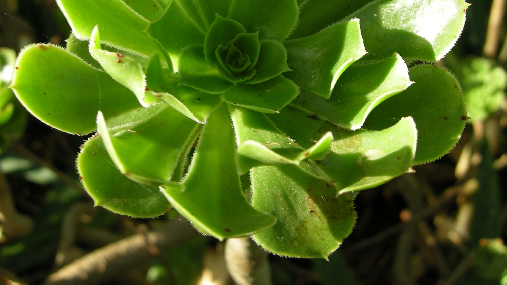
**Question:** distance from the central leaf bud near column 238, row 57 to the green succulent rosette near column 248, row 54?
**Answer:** 0.004 m

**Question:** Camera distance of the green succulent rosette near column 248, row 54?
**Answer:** 0.271 m

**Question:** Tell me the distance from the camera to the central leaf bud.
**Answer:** 0.269 m

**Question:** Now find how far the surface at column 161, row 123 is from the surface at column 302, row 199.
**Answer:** 0.056 m

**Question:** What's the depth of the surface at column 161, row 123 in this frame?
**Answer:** 0.260 m

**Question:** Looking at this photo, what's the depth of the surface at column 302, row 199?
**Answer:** 0.251 m

